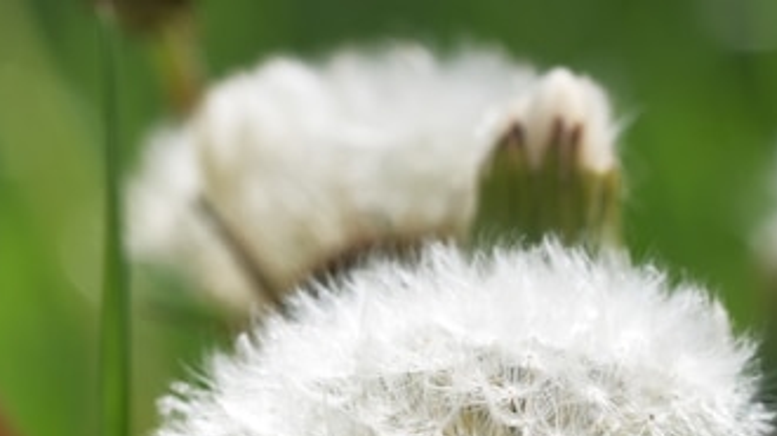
<question>How far does the blurred dandelion at 344,163 extend at its longest?
(1) 29 millimetres (2) 61 millimetres (3) 42 millimetres</question>
<answer>(3)</answer>
<question>What depth would a depth sensor at the camera report for the blurred dandelion at 344,163?
(1) 314 millimetres (2) 87 millimetres (3) 165 millimetres (4) 597 millimetres</question>
<answer>(1)</answer>
